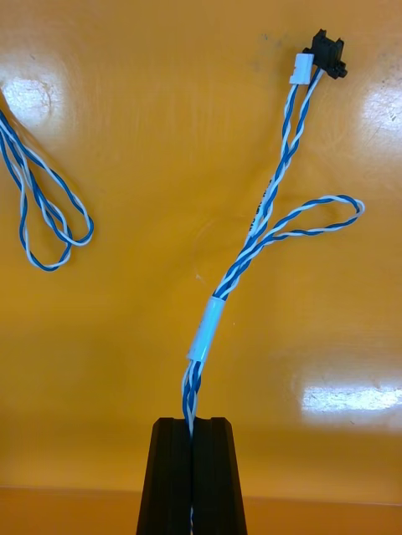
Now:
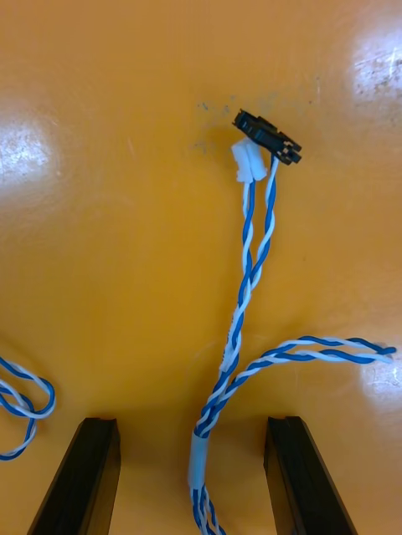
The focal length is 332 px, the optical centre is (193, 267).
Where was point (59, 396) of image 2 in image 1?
[95, 233]
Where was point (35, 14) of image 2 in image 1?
out of view
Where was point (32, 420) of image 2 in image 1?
[69, 246]
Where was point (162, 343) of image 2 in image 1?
[191, 206]
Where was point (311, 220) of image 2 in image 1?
[328, 135]
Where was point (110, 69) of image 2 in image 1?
out of view
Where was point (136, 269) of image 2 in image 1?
[191, 139]
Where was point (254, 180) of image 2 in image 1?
[297, 90]
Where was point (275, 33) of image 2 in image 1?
out of view
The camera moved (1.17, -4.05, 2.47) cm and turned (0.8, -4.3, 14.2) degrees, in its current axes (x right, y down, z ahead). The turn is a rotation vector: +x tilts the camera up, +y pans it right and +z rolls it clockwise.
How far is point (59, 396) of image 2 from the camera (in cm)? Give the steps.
In image 1: (95, 233)
Lens distortion: small
Without the rotation = (95, 233) rotated by (-0.8, 4.3, -14.2) degrees = (117, 260)
Disparity in y = 260 - 396 = -136 px
Pixels from centre = 260 - 267 = -7 px
Depth = (focal length * move down - pixels from centre * move ahead) / disparity = (332 * (-4.05) - (-7) * 2.47) / (-136) = (-1344.6 - (-17.29)) / (-136) = -1327.31 / (-136) = 9.8 cm
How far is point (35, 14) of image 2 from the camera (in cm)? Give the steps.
In image 1: out of view, so can't triangulate
Depth: about 6.7 cm
